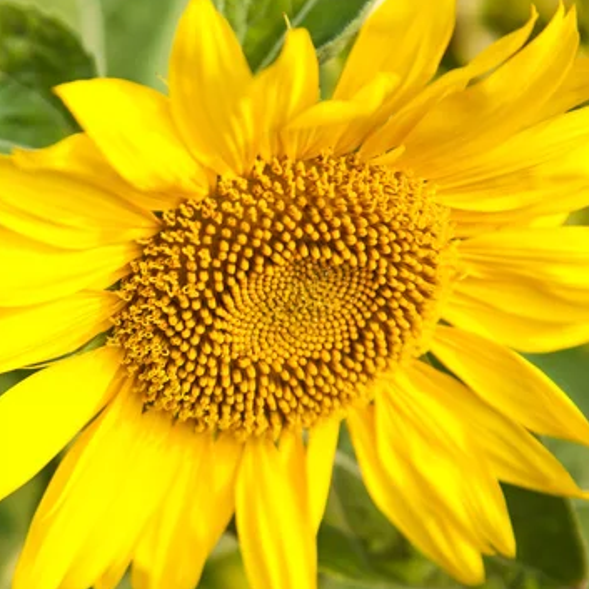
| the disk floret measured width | 4.0 inches. |
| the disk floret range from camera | 18.9 inches. |
